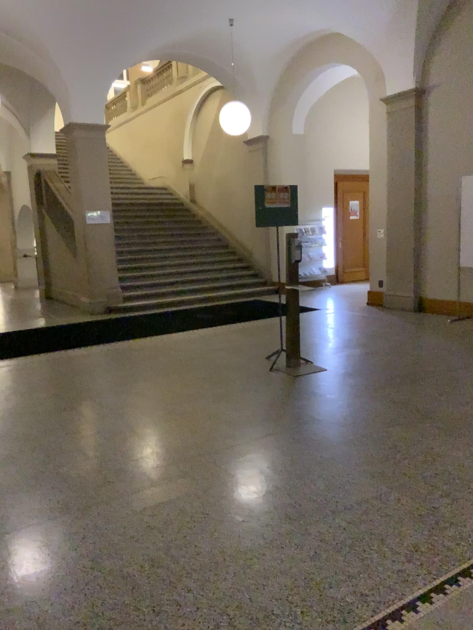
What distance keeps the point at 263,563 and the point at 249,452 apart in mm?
1116

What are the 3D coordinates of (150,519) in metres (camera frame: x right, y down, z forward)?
(-0.41, 1.03, 2.56)

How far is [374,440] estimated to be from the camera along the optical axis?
11.1ft

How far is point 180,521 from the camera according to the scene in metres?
2.53

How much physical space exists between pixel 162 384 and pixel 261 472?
6.73 ft

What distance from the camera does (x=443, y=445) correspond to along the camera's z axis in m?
3.24

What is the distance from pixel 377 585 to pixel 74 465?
1942mm

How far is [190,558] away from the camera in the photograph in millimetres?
2240

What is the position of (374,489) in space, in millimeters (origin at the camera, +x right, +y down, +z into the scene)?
(727, 951, 2760)

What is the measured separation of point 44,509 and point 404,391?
2.89 m

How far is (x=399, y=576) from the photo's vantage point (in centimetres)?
208

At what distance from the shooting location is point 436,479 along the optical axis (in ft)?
9.28

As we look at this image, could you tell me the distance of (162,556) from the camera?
2.27 meters

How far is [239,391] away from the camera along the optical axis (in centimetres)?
455

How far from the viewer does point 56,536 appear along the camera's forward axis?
2.46 m

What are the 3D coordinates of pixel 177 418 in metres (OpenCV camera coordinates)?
(-0.44, 0.83, 3.96)
